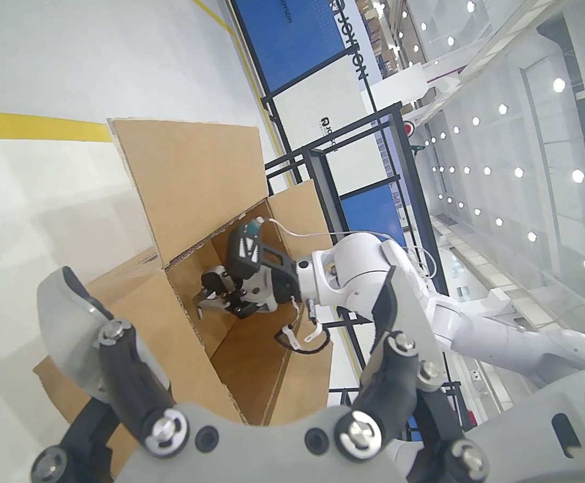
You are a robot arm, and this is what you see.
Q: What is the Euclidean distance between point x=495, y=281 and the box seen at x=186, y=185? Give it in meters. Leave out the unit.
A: 6.22
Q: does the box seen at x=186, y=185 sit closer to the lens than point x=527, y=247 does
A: Yes
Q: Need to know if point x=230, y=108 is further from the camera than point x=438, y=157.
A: No
